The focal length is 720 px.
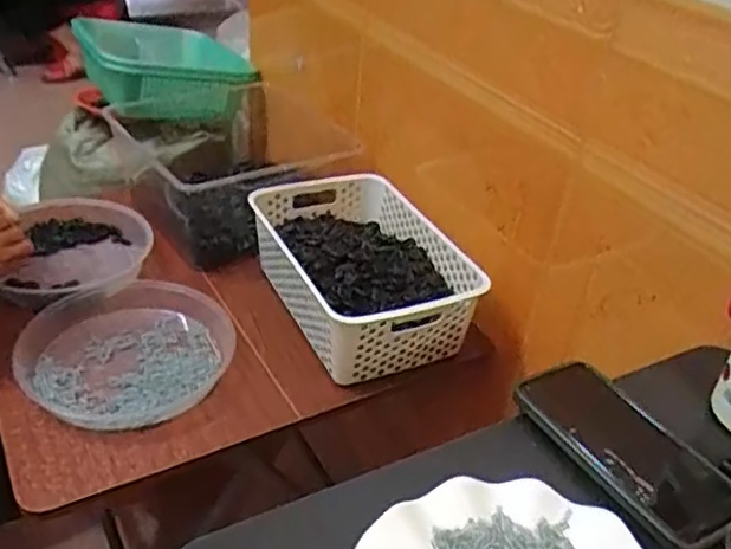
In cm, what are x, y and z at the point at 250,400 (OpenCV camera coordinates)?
(-12.7, 13.9, 79.0)

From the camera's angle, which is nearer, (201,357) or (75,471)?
(75,471)

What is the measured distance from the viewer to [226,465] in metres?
1.042

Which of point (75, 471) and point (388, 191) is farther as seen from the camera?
point (388, 191)

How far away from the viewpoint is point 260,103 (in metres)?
1.404

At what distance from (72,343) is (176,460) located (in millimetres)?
228

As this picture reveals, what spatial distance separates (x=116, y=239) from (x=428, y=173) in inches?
18.84

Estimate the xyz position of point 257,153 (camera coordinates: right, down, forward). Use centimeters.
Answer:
(-22.9, -25.6, 151.2)

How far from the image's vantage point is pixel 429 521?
42.6 centimetres

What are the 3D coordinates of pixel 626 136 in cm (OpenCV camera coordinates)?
(24.9, -13.2, 68.3)

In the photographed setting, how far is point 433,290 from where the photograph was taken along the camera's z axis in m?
0.897

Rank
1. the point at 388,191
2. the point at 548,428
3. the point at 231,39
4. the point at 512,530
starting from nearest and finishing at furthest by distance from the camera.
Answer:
the point at 512,530, the point at 548,428, the point at 388,191, the point at 231,39

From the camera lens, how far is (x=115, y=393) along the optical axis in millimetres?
800

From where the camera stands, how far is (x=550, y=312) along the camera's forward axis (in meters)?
0.855

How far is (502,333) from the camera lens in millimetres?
930

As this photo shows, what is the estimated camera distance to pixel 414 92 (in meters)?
1.042

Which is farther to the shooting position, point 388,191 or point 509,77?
point 388,191

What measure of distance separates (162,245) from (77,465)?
1.233 feet

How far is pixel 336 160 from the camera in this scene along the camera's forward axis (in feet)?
3.433

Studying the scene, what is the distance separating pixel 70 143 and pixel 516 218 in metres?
0.999

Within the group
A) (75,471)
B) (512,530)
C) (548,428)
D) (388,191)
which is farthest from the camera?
(388,191)

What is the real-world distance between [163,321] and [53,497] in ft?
0.926

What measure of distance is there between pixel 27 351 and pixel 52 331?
1.87 inches
